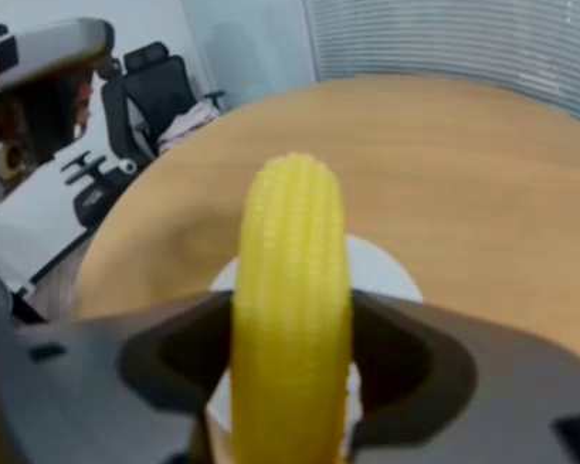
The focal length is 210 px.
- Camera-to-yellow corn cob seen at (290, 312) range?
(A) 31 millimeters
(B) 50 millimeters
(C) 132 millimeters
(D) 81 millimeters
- (D) 81 millimeters
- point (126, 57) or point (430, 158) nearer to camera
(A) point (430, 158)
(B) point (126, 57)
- (A) point (430, 158)
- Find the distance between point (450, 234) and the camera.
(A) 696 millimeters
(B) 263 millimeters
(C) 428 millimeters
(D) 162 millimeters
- (D) 162 millimeters
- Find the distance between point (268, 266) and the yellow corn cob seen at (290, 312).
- 20 millimeters
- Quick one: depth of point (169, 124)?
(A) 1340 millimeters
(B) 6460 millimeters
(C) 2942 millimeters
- (A) 1340 millimeters
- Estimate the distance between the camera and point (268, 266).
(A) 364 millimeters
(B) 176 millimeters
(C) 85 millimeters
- (C) 85 millimeters
